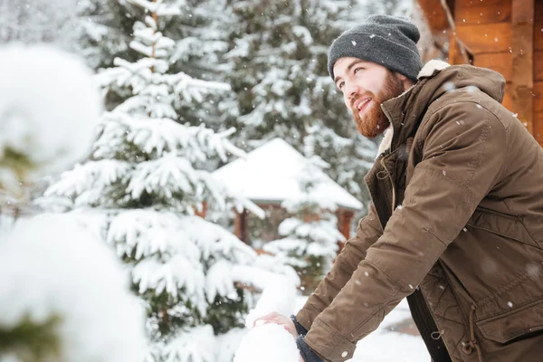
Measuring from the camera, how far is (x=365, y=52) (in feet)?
6.84

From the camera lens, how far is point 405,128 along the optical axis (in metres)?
1.74

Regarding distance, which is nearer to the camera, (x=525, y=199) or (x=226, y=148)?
(x=525, y=199)

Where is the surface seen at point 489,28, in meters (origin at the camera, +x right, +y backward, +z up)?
(2.08, -4.58, 1.46)

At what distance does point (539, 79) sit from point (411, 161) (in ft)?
12.8

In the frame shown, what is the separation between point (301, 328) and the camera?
69.9 inches

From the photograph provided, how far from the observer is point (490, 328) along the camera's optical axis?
146 cm

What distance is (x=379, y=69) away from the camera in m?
2.03

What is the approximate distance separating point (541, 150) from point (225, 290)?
278cm

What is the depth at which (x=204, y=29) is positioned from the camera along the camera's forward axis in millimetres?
18828

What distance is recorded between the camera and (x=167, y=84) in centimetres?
420

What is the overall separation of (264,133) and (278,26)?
14.5 feet

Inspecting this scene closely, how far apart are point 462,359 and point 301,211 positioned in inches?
351

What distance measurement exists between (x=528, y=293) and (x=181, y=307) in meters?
2.92

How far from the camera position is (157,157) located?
4.02 meters

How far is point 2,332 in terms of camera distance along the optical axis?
256mm

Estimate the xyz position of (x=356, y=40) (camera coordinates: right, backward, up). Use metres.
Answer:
(0.38, -2.18, 0.64)

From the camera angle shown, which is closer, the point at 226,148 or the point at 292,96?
the point at 226,148

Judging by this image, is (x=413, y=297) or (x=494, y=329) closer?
(x=494, y=329)

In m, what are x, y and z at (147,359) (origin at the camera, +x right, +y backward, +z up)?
(-0.80, -3.10, -1.15)

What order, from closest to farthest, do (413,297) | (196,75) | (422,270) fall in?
(422,270) → (413,297) → (196,75)

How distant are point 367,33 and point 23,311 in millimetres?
2144

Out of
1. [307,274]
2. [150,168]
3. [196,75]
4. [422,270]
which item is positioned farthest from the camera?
[196,75]
